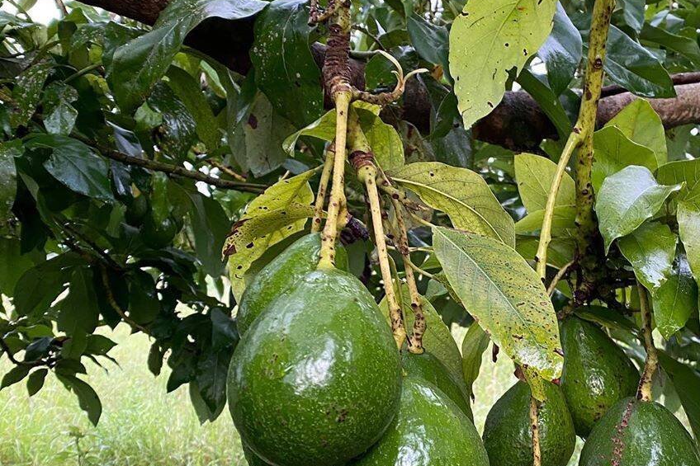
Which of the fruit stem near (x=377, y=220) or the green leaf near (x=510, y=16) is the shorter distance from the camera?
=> the fruit stem
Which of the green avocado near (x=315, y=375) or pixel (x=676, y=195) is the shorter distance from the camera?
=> the green avocado near (x=315, y=375)
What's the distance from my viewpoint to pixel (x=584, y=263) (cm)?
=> 88.9 cm
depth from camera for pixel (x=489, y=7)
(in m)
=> 0.836 m
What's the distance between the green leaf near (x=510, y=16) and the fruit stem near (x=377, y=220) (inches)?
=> 10.2 in
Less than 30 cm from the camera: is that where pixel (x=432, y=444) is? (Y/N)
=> N
